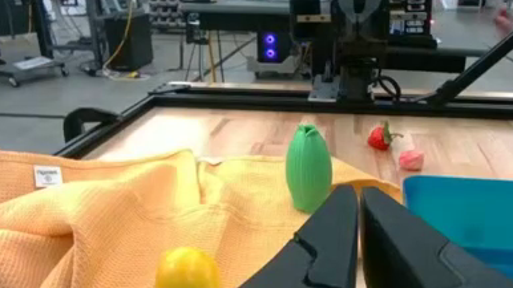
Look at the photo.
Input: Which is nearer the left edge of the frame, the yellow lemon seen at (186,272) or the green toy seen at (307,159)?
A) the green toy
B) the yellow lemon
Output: B
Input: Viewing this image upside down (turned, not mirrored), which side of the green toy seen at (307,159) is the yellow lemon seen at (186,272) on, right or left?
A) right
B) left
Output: A
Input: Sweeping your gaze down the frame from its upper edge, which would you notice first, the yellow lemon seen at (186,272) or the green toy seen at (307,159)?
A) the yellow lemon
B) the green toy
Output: B
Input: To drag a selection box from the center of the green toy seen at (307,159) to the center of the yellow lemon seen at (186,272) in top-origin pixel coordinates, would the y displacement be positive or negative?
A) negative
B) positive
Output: B
